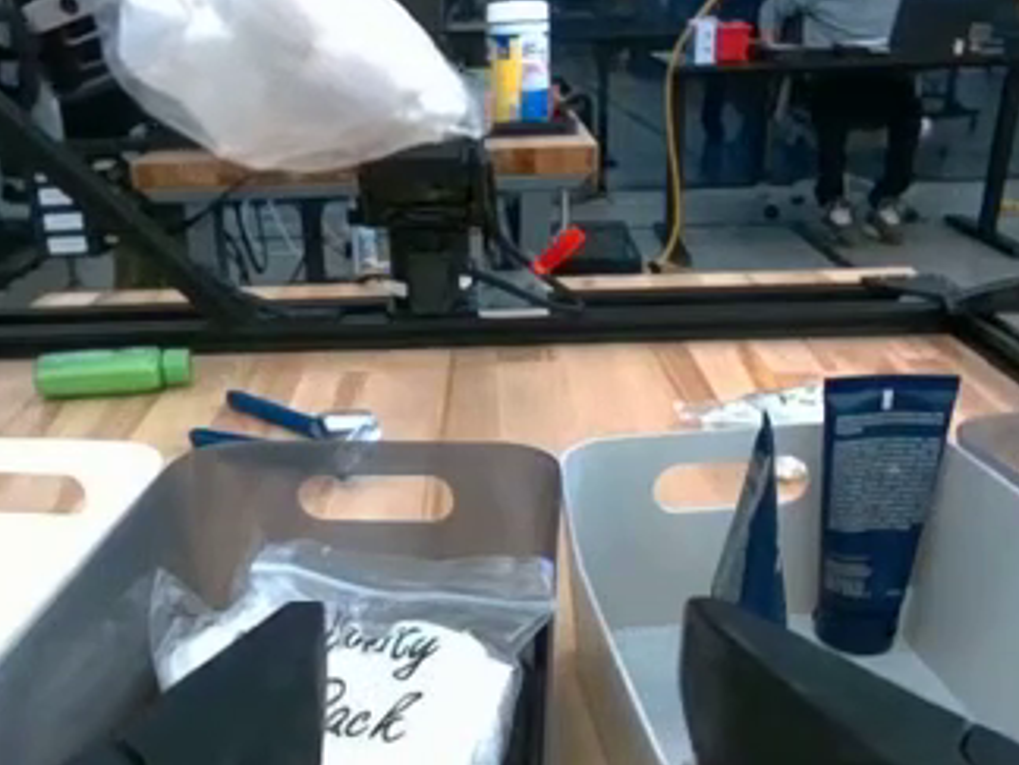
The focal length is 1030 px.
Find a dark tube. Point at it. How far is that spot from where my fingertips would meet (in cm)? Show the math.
Where the fingertips would meet: at (527, 658), depth ~ 10.9 cm
Dark tube: at (882, 511), depth ~ 35.5 cm
Ahead = object depth - fingertip depth = 35.5 - 10.9 = 24.6 cm
Right of the fingertips ~ 14.7 cm
Down from the fingertips ~ -0.9 cm
Total distance = sqrt(ahead**2 + right**2 + down**2) = sqrt(24.6**2 + 14.7**2 + (-0.9)**2) = 28.7 cm
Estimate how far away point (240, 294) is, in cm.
74.6
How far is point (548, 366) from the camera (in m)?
0.690
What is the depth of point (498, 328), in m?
0.734
